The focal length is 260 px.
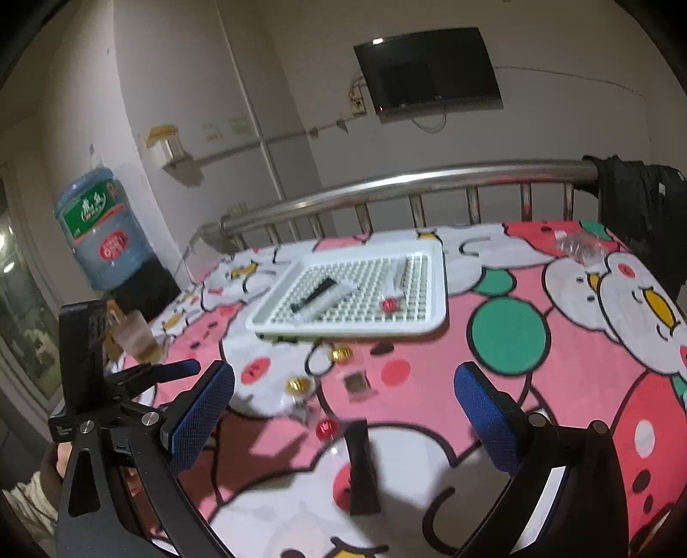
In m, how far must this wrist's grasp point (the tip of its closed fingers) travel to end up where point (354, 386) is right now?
0.174

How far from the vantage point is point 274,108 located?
3.905ft

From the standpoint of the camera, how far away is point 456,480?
0.566 feet

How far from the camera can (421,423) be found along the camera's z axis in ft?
0.774

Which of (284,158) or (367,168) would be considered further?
(367,168)

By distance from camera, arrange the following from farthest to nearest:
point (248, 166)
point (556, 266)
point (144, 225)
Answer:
point (248, 166)
point (144, 225)
point (556, 266)

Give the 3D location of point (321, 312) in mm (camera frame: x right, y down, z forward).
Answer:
(-31, 40, 422)

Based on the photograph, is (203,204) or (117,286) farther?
(203,204)

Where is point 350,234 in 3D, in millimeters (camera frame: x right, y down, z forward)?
(65, -375, 1867)

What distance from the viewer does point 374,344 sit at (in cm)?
35.5

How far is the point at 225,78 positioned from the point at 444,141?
122.8 centimetres

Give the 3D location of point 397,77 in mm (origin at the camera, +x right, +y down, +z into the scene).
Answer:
(312, -1155, 1090)

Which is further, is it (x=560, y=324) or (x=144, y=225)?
(x=144, y=225)

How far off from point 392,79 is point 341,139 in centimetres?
52.2

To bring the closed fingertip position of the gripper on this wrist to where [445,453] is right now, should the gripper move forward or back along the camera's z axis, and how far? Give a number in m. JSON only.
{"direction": "forward", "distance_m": 0.070}

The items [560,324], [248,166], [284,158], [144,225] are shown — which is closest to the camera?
[560,324]

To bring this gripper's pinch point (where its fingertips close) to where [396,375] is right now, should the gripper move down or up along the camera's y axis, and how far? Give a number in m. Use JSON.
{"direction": "down", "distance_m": 0.069}

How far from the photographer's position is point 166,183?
2.155 feet

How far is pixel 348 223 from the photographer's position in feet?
5.996

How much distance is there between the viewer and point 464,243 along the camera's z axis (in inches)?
19.63

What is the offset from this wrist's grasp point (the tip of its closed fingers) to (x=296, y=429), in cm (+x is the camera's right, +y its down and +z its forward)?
(-5.2, 12.7, 14.0)

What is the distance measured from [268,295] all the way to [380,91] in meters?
1.354

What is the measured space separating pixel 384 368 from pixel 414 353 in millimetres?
42

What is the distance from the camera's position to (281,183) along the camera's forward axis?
1265 millimetres

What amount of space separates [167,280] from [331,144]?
1.276m

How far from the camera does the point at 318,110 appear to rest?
1.393 m

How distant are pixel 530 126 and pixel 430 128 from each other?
0.644 meters
